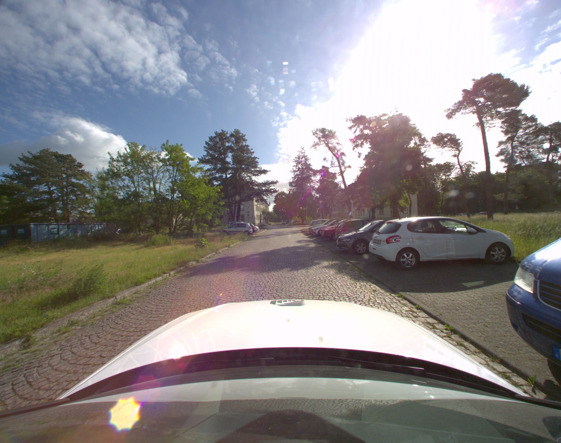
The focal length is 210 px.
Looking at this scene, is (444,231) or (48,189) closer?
(444,231)

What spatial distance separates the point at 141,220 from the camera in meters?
21.8

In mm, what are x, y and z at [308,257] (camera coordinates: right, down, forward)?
(951, 1490, 8386)

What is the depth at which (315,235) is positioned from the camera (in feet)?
65.2

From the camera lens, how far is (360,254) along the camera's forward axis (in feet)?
29.3

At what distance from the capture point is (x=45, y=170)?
139 ft

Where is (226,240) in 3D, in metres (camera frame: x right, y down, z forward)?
(-4.26, 1.44, 15.31)

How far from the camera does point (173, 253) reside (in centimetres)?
982

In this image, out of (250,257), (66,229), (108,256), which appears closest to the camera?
(250,257)

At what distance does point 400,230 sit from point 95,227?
26330mm

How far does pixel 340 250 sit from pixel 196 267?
638 centimetres

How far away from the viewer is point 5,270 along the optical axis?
7787 mm

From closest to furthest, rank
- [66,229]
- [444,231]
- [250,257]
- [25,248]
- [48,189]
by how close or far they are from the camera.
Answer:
1. [444,231]
2. [250,257]
3. [25,248]
4. [66,229]
5. [48,189]

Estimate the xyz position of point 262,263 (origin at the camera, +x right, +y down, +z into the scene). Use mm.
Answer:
(-779, 1506, 7413)

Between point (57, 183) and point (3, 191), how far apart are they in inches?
287

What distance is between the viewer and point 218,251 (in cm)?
1129

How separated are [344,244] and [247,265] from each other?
14.7ft

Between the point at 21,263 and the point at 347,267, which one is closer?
the point at 347,267

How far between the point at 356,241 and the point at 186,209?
57.3 feet

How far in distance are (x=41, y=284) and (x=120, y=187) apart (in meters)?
22.0

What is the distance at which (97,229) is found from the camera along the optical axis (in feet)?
68.5

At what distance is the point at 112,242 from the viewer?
17.5 meters

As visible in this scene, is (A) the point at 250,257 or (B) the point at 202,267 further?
(A) the point at 250,257
